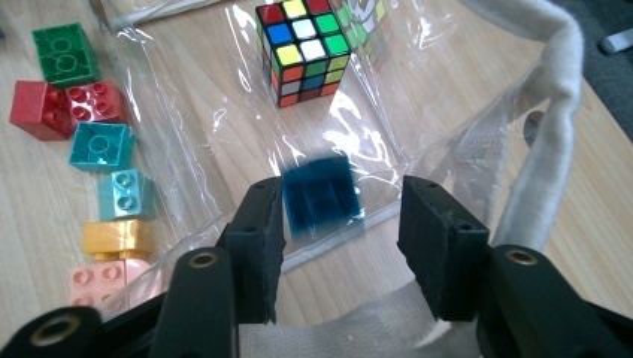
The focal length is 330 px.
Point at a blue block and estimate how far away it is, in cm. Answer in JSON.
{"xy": [103, 140], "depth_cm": 23.0}
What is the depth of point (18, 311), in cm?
21.1
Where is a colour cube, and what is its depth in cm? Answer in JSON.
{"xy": [302, 42], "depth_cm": 23.0}
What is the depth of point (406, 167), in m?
0.280
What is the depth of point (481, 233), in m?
0.069
